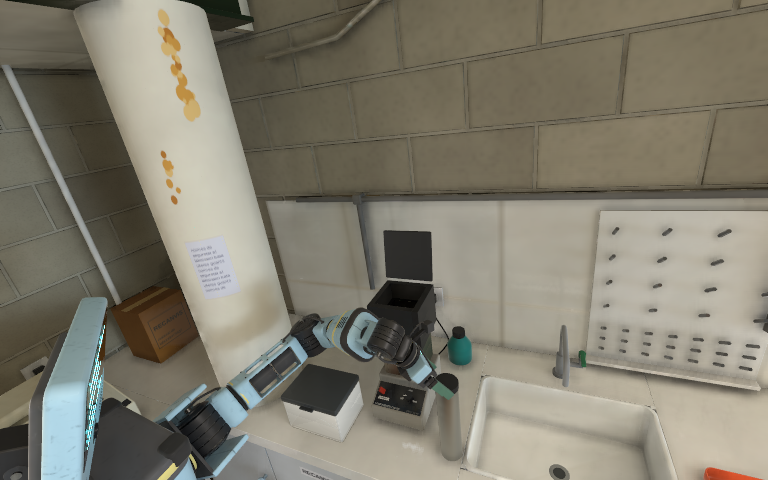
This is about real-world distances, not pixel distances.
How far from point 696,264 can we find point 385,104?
1.039m

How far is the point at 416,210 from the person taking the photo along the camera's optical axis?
126.8 centimetres

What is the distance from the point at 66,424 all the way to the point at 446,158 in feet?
3.509

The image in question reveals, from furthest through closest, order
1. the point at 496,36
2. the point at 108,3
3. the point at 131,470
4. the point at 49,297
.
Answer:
the point at 49,297 > the point at 496,36 > the point at 108,3 > the point at 131,470

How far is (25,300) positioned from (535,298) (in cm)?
193.8

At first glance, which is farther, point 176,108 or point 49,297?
point 49,297

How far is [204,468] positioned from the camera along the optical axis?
76.6cm

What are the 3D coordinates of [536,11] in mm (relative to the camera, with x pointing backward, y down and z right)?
(-914, -602, 401)

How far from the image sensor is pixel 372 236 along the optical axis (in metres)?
1.390

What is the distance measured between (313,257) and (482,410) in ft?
2.976

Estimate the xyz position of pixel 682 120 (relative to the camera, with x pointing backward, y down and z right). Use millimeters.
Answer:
(-883, -304, 759)

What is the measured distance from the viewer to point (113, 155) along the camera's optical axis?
63.56 inches

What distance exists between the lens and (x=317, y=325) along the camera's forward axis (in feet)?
3.154

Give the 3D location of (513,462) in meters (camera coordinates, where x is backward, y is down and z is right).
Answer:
(-1.087, 0.697, 0.406)

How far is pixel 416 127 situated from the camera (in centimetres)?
115.9

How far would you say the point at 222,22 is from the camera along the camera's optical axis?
3.540 feet

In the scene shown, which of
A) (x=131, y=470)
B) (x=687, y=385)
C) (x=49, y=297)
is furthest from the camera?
(x=49, y=297)

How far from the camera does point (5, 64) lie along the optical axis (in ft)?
4.056

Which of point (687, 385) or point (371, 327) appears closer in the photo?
point (371, 327)

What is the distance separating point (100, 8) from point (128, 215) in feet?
3.776

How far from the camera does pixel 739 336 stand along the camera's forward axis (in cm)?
100.4

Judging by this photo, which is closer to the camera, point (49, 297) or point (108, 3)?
point (108, 3)

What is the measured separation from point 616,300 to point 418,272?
0.636 m
